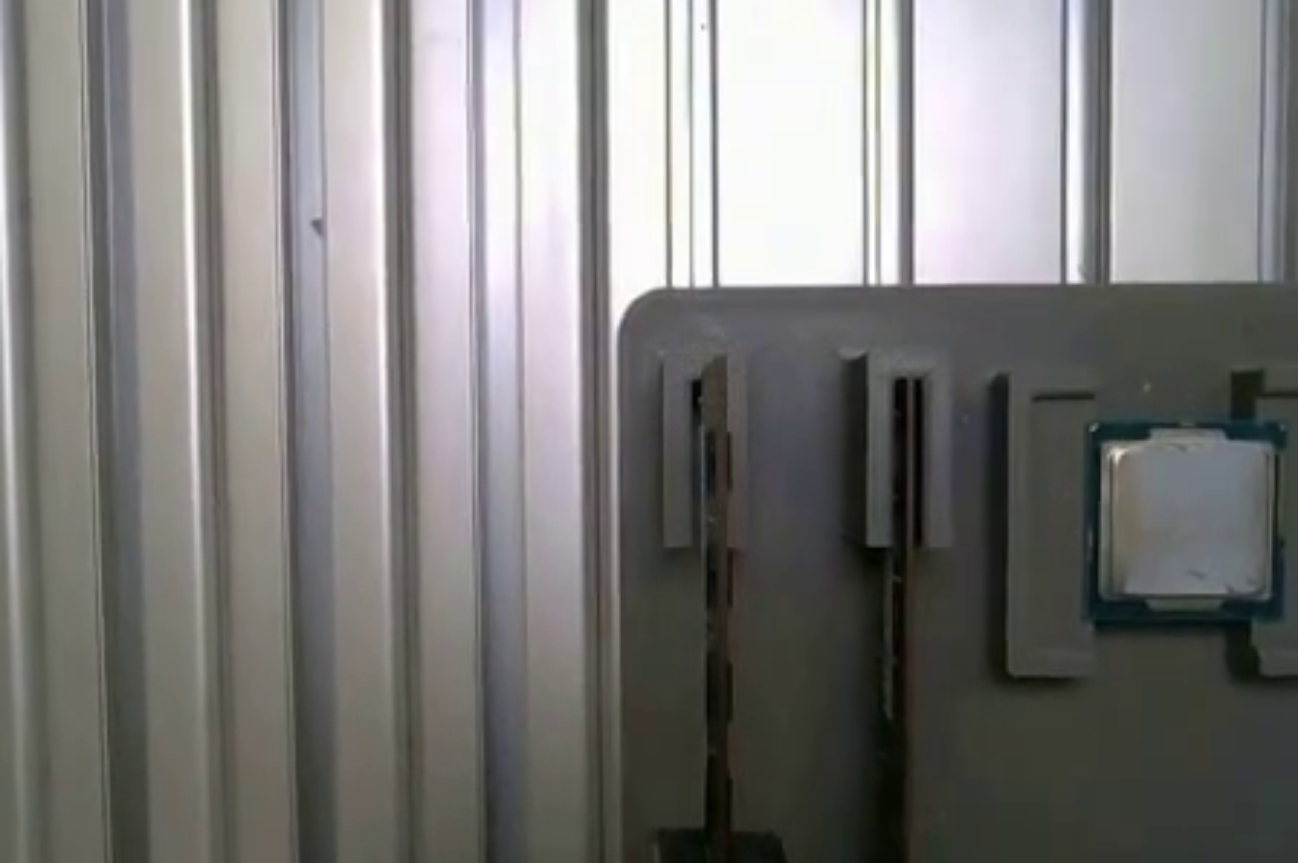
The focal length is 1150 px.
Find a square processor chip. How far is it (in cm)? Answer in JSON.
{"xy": [1183, 545], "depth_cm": 21.0}
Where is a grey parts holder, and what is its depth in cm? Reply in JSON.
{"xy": [1200, 812], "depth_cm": 22.5}
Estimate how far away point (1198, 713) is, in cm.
22.4
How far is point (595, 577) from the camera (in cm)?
23.3
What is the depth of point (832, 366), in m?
0.222
